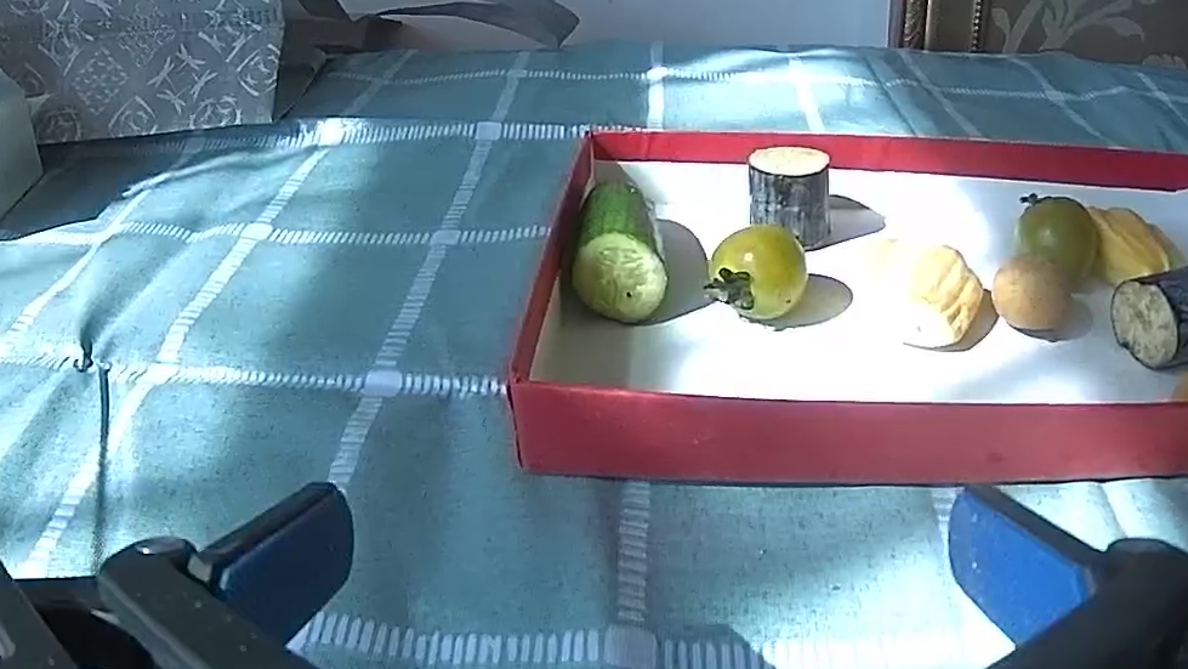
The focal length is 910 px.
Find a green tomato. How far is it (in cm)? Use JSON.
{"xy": [761, 272], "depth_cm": 31.0}
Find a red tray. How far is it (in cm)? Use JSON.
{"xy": [925, 430], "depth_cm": 24.2}
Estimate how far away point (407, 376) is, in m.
0.302
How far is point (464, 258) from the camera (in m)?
0.373
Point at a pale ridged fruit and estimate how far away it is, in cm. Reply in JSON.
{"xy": [943, 296], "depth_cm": 30.7}
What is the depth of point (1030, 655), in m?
0.073
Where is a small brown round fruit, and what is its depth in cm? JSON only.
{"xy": [1040, 293], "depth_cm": 30.9}
